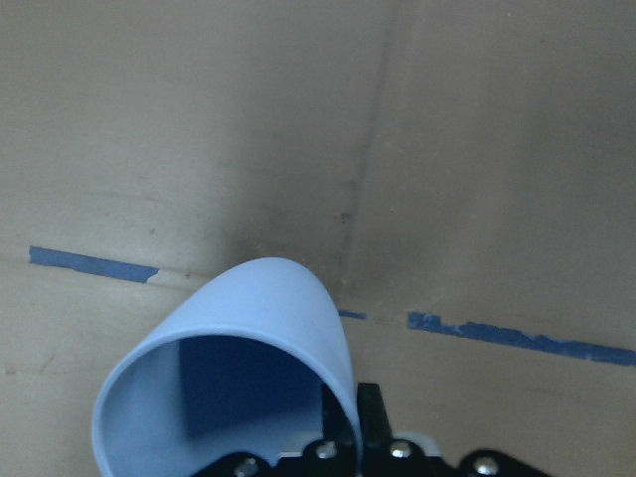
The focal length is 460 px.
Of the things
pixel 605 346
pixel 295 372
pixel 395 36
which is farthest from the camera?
pixel 605 346

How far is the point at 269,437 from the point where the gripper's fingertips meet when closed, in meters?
0.04

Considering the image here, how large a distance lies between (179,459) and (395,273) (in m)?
0.16

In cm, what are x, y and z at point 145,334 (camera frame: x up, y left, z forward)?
(-5.6, 10.5, 27.6)

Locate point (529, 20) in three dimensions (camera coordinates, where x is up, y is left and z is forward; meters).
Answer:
(0.122, -0.115, 0.254)

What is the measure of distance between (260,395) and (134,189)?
0.460 ft

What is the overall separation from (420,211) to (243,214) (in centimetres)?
10.3

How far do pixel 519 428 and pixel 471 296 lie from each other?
0.298 ft

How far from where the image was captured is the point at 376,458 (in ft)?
0.37

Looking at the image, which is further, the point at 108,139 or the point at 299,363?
the point at 108,139

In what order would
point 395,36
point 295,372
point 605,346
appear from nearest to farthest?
1. point 295,372
2. point 395,36
3. point 605,346

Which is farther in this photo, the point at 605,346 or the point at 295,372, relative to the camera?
the point at 605,346

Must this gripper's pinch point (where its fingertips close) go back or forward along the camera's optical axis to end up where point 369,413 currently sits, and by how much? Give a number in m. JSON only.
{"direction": "back", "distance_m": 0.027}

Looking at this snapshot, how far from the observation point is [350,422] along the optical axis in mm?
129

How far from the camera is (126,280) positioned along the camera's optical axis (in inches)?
10.72

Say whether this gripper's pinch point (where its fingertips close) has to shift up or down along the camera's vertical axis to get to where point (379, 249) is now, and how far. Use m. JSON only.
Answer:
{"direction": "up", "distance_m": 0.052}

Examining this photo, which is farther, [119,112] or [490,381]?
[490,381]

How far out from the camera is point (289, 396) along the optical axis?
0.677 feet

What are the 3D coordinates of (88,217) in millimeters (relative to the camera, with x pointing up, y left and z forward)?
(14, 134, 267)

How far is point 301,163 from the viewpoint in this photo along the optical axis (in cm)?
26.4

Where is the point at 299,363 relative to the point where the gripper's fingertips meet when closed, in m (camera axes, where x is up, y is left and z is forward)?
(-0.004, 0.023, 0.070)

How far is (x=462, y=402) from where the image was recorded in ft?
0.93

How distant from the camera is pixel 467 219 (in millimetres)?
269

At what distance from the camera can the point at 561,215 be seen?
0.881 ft

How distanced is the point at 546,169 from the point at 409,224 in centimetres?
8.4

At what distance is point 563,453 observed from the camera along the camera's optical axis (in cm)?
28.8

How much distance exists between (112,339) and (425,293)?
0.19 m
